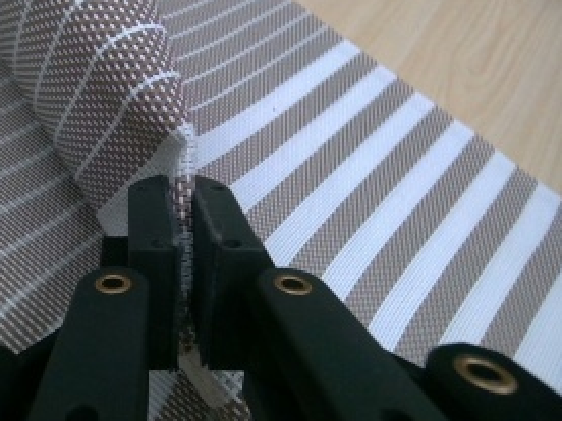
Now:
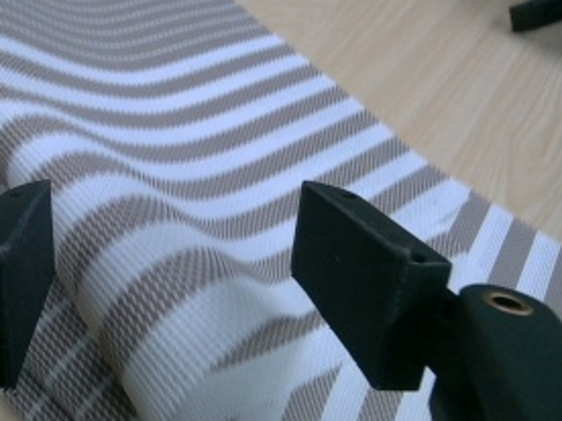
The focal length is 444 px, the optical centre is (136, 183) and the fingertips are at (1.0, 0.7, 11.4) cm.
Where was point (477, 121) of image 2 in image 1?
[420, 37]
